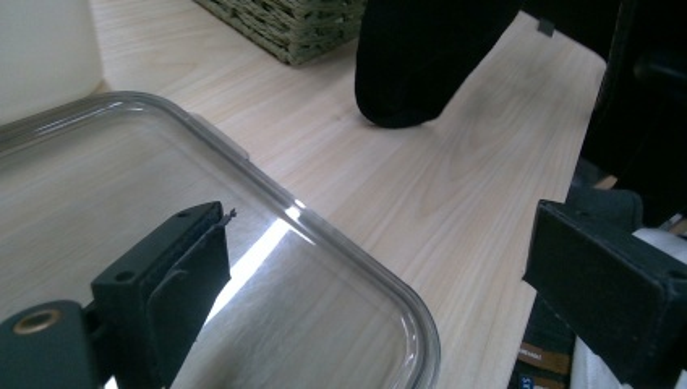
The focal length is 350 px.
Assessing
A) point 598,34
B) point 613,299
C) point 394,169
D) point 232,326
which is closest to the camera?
point 613,299

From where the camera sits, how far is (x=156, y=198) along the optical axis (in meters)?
0.156

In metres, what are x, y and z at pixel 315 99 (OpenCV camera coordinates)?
(-0.019, -0.062, 0.229)

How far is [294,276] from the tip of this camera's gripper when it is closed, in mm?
58

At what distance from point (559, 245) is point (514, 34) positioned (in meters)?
0.397

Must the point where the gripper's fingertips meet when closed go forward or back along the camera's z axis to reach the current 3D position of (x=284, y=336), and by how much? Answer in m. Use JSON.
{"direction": "forward", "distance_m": 0.024}

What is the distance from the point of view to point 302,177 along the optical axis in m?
0.188

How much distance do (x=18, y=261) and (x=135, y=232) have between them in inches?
1.47

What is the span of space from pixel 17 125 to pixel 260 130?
0.351 ft

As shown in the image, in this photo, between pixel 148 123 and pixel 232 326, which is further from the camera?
pixel 148 123

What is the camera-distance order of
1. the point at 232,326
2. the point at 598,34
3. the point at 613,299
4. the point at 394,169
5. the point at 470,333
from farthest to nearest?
the point at 598,34
the point at 394,169
the point at 470,333
the point at 232,326
the point at 613,299

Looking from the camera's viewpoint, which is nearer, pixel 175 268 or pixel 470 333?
pixel 175 268

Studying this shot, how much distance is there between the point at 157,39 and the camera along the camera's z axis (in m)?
0.222

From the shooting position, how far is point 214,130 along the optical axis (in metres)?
0.187

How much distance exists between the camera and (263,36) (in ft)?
0.785

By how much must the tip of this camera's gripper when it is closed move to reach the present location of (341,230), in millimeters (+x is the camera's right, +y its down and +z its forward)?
(-11, 11, 61)

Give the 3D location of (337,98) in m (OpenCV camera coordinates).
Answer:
(-0.004, -0.065, 0.237)

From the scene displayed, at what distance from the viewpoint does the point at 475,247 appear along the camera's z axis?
193mm

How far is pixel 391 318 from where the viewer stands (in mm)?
154

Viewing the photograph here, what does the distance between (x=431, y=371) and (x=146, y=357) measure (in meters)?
0.117

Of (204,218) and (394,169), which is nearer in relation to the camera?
(204,218)

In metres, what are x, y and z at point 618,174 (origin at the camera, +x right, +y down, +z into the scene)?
(0.343, -0.025, 0.437)

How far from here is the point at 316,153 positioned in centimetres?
20.2

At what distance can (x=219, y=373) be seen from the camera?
0.124 metres

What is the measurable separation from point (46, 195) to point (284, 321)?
11.1 cm

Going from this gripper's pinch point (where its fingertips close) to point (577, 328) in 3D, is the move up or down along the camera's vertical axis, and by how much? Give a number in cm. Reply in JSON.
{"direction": "down", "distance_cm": 2.3}

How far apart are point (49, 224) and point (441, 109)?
0.716 feet
